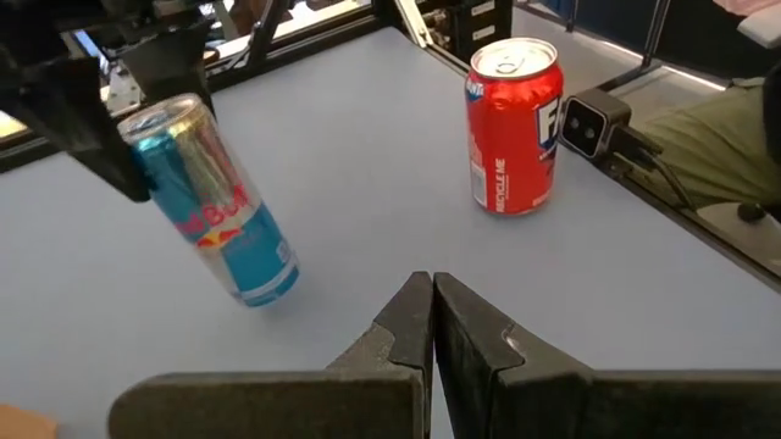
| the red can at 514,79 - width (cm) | 5.8 |
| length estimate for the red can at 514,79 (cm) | 12.8 |
